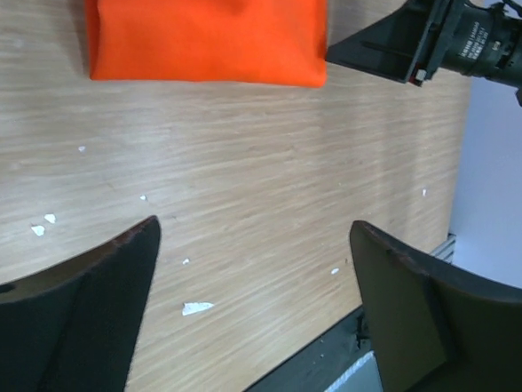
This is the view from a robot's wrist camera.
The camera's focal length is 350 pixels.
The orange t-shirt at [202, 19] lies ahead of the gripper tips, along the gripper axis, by 150 mm.
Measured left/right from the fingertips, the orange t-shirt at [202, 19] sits 37 mm to the left.
